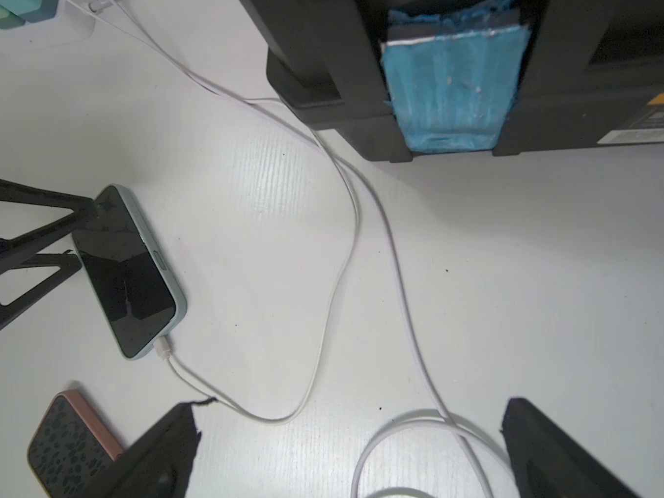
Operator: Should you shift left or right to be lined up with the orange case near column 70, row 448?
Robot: Left
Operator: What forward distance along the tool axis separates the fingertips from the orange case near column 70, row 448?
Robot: 4.7 inches
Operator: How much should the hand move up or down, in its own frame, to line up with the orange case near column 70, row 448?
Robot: Down by 8.0 inches
